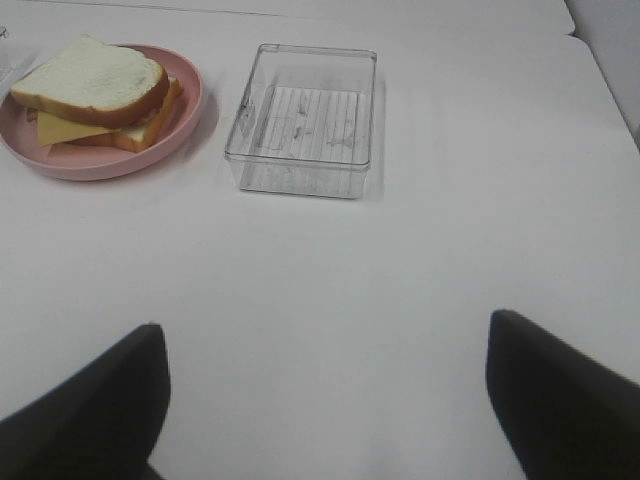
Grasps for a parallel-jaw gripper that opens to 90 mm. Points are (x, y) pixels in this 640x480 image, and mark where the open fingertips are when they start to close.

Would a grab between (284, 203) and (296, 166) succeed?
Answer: Yes

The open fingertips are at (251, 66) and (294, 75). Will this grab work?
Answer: No

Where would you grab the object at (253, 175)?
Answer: [[224, 111], [272, 120]]

